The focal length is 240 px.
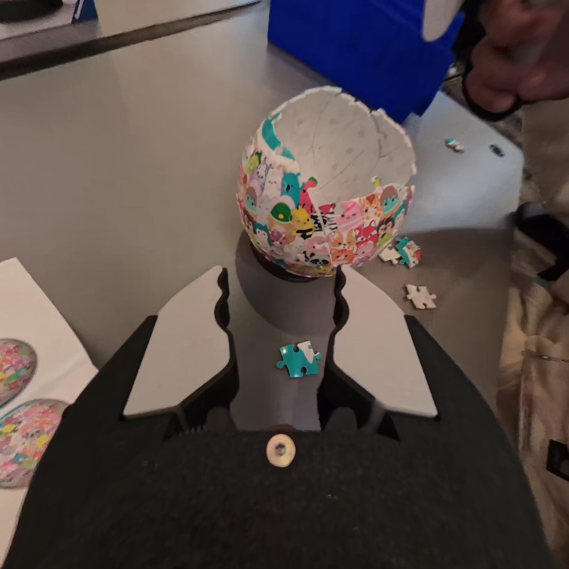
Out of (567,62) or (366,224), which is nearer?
(366,224)

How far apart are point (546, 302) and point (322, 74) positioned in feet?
1.56

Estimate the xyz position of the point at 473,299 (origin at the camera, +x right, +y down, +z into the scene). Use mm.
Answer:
(231, 19, 292)

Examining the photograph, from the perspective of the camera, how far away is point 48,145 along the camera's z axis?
0.22 metres

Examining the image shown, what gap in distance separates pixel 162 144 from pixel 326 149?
186 mm

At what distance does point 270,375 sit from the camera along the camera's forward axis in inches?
7.57

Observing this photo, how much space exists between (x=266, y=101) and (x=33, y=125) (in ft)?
0.85

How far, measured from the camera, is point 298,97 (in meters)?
0.15

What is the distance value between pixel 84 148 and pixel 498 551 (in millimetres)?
337

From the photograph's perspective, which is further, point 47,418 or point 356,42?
point 356,42

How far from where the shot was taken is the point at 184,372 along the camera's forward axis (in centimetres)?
6.9

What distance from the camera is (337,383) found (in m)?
0.07

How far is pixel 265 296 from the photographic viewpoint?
0.717 ft

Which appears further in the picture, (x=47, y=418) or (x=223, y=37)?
(x=223, y=37)

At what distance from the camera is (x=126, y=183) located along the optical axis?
0.22 m

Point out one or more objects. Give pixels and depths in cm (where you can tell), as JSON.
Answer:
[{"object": "grey table", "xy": [123, 160], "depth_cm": 23.2}, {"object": "dark round stand", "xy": [277, 272]}, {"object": "printed sheet", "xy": [28, 385], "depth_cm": 14.6}, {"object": "half-built puzzle ball", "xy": [323, 197]}]

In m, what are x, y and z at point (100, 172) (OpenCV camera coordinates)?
(-0.170, -0.104, 0.220)

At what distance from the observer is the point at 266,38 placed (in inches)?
15.71
